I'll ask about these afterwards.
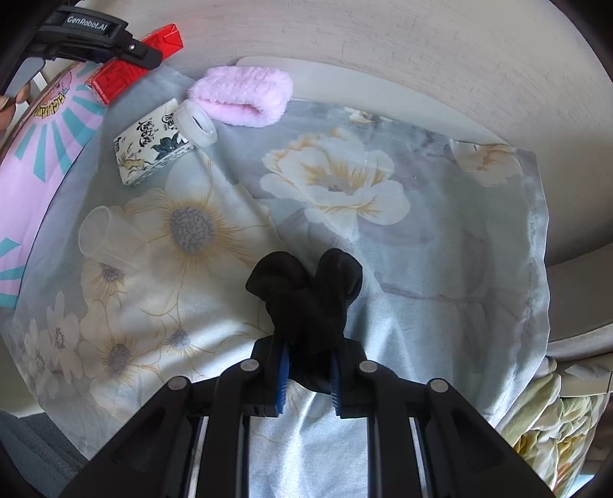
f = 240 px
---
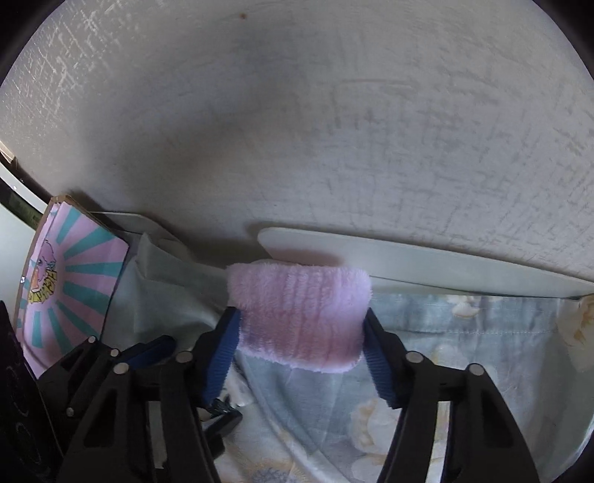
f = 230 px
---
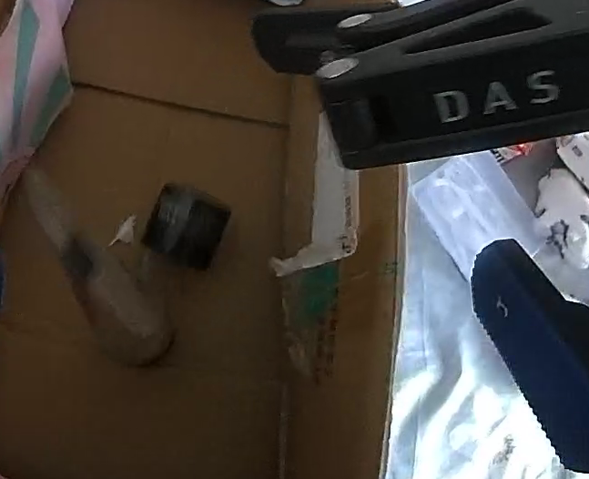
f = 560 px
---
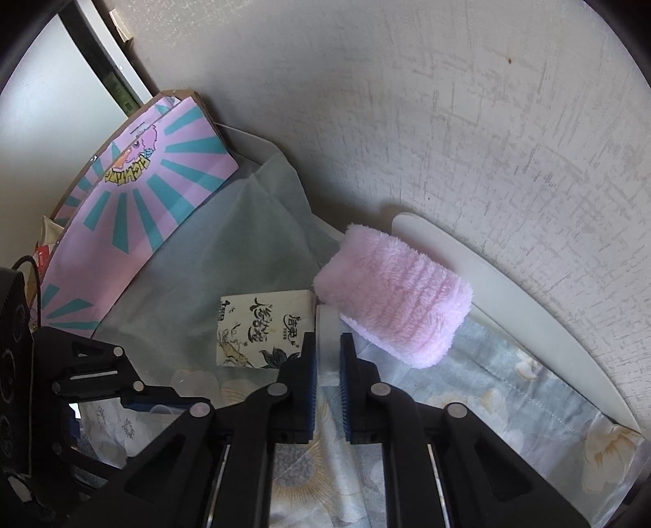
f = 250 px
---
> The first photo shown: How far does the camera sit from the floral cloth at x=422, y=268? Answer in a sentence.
Seen from the camera, the floral cloth at x=422, y=268 lies at a depth of 136 millimetres.
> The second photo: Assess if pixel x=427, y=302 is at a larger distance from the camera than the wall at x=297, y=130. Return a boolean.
true
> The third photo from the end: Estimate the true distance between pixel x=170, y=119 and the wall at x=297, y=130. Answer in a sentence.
The real-world distance between pixel x=170, y=119 and the wall at x=297, y=130 is approximately 52 millimetres.
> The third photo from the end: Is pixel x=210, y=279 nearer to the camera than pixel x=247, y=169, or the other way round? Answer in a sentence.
Between pixel x=247, y=169 and pixel x=210, y=279, the lens is nearest to pixel x=247, y=169.
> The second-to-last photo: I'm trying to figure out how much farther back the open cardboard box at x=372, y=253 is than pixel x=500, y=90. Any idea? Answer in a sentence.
Seen from the camera, the open cardboard box at x=372, y=253 lies further off than pixel x=500, y=90 by about 121 millimetres.
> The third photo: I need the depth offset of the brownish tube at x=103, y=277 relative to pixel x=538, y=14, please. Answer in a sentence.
From the camera, the brownish tube at x=103, y=277 is more distant than pixel x=538, y=14 by 165 millimetres.
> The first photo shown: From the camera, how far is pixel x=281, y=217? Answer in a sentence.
Seen from the camera, pixel x=281, y=217 lies at a depth of 142 millimetres.
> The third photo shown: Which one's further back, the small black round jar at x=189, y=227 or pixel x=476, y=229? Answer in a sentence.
When the small black round jar at x=189, y=227 and pixel x=476, y=229 are compared by camera distance, the farther is pixel x=476, y=229.
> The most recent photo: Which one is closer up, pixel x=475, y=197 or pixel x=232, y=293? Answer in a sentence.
Weighing pixel x=475, y=197 against pixel x=232, y=293 for camera distance, the nearer is pixel x=475, y=197.
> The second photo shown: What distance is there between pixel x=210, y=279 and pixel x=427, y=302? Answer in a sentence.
The 3D distance between pixel x=210, y=279 and pixel x=427, y=302 comes to 141 millimetres.
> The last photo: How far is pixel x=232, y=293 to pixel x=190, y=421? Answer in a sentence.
As the crow flies, pixel x=232, y=293 to pixel x=190, y=421 is 114 millimetres.
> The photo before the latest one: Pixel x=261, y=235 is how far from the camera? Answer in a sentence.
Relative to the camera, pixel x=261, y=235 sits at a depth of 284 millimetres.
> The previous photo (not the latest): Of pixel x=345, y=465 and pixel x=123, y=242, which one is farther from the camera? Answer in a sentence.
Of pixel x=123, y=242 and pixel x=345, y=465, the one farther from the camera is pixel x=123, y=242.
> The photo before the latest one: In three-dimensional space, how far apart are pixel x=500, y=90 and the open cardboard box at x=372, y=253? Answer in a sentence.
The distance from pixel x=500, y=90 to the open cardboard box at x=372, y=253 is 125 millimetres.
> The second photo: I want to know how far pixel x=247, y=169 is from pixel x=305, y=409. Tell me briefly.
Straight-line distance, pixel x=247, y=169 to pixel x=305, y=409: 126 millimetres.
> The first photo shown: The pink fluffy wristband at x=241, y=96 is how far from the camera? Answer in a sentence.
The z-distance from the camera to the pink fluffy wristband at x=241, y=96 is 140 millimetres.
